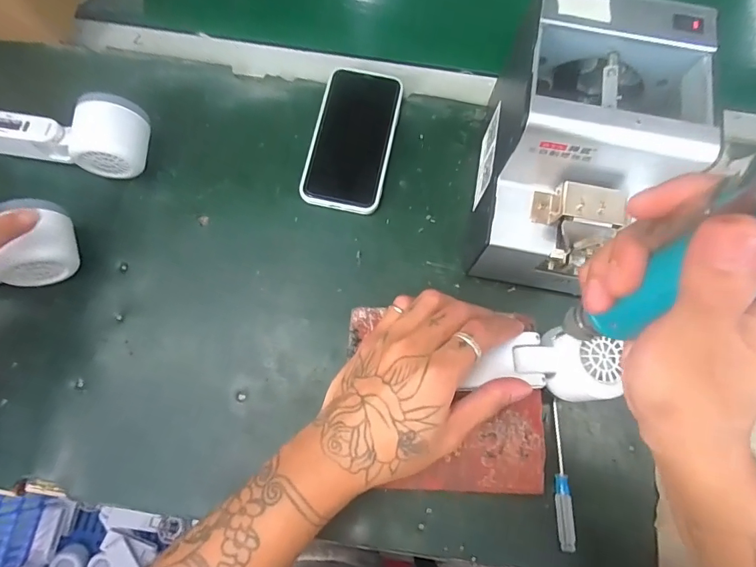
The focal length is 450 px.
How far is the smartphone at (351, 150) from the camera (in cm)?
43.2
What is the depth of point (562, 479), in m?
0.350
